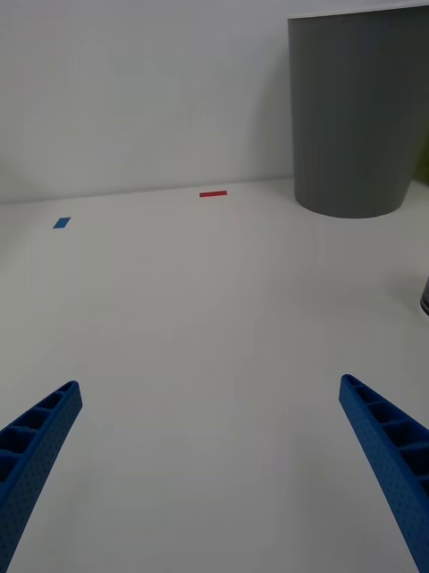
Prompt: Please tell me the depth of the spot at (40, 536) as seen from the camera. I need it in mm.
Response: 199 mm

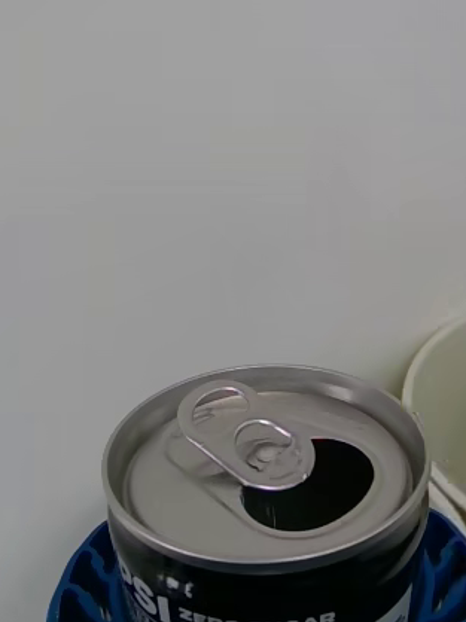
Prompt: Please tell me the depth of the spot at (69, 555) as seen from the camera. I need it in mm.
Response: 359 mm

